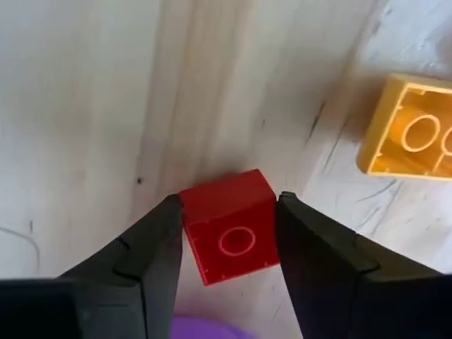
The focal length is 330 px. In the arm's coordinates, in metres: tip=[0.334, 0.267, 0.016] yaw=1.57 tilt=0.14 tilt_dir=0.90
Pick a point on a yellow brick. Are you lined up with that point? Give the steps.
Yellow brick: pixel (444, 127)
Where the gripper would land: (233, 211)
Error right in the image: about 0.071 m
Error up in the image: about 0.026 m
Image right, in the arm's axes = (cos(yaw), sin(yaw)) = (cos(1.57), sin(1.57)) = (0.001, 1.000)
Image up, in the arm's axes = (-sin(yaw), cos(yaw)) = (-1.000, 0.001)
Move = error right * image right + error up * image up = 0.071 * (0.001, 1.000) + 0.026 * (-1.000, 0.001) = (-0.026, 0.071) m
Goal = tip + move = (0.334, 0.267) + (-0.026, 0.071) = (0.308, 0.338) m
Length of the move = sqrt((-0.026)^2 + 0.071^2) = 0.076 m
Lined up (within 0.02 m)? 0.076 >= 0.02, so no
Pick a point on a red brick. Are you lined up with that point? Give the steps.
Red brick: pixel (231, 227)
Where the gripper would land: (233, 211)
Error right in the image: about -0.002 m
Error up in the image: about -0.002 m
Image right, in the arm's axes = (cos(yaw), sin(yaw)) = (cos(1.57), sin(1.57)) = (0.001, 1.000)
Image up, in the arm's axes = (-sin(yaw), cos(yaw)) = (-1.000, 0.001)
Move = error right * image right + error up * image up = -0.002 * (0.001, 1.000) + (-0.002) * (-1.000, 0.001) = (0.002, -0.002) m
Goal = tip + move = (0.334, 0.267) + (0.002, -0.002) = (0.336, 0.265) m
Length of the move = sqrt(0.002^2 + (-0.002)^2) = 0.003 m
Lined up (within 0.02 m)? 0.003 < 0.02, so yes
